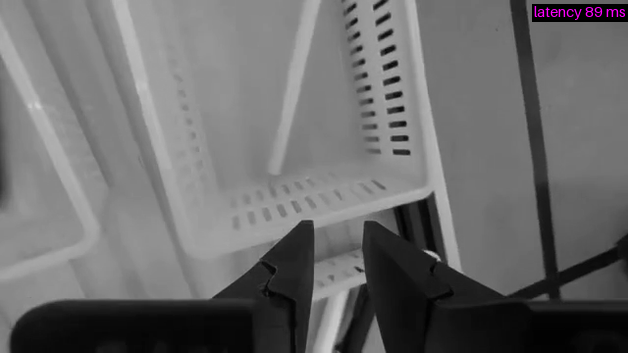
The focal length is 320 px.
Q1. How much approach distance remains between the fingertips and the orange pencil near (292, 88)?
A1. 3.5 inches

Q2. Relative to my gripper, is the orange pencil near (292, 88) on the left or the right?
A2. Left

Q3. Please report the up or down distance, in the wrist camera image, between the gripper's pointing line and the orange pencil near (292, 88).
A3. Up: 1.6 inches

